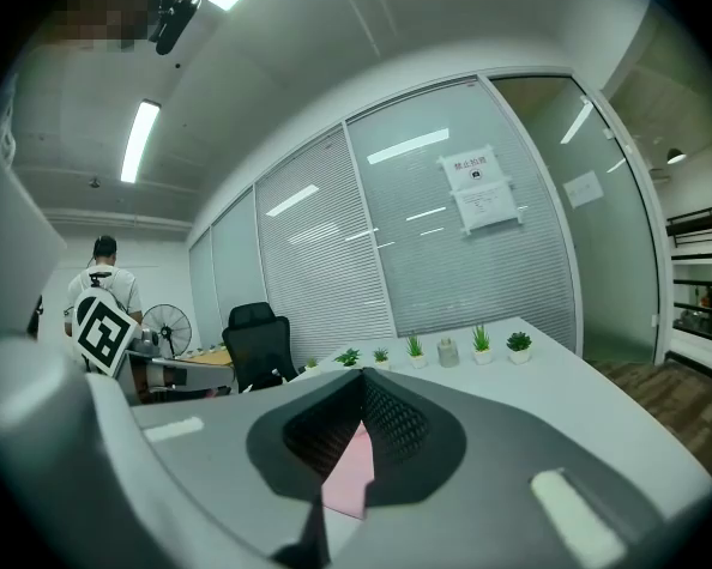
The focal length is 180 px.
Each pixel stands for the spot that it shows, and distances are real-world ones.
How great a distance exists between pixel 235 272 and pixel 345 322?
4.824 feet

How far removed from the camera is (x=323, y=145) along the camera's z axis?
4.110 feet

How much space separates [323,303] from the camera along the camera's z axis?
1.305 meters

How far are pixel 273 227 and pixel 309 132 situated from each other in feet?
2.977

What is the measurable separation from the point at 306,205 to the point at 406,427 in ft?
4.902

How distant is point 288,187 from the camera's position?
55.92 inches

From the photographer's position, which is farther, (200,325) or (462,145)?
(200,325)

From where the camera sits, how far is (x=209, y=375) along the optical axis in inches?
6.33

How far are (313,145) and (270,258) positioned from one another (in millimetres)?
1048

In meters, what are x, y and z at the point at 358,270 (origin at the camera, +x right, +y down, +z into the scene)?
(0.019, -0.093, 1.161)

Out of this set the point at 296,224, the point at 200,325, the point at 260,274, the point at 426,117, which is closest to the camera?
the point at 426,117

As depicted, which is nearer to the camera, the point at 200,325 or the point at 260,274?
the point at 260,274

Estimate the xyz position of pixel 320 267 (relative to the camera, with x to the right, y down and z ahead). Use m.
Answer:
(-0.255, -0.121, 1.295)

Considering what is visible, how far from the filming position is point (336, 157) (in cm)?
120.0

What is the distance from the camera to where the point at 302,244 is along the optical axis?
1.362 m

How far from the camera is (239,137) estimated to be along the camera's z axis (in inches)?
68.82

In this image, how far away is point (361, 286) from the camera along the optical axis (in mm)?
1161

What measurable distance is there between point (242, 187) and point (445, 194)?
204.4cm

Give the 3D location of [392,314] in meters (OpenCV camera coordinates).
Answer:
(0.220, 0.182, 1.074)

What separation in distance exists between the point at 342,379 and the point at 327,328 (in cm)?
125.4

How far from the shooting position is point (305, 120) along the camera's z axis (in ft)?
4.303

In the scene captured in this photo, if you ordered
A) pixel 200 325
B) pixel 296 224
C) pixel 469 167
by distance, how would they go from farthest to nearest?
pixel 200 325 → pixel 296 224 → pixel 469 167

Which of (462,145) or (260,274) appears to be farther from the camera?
(260,274)
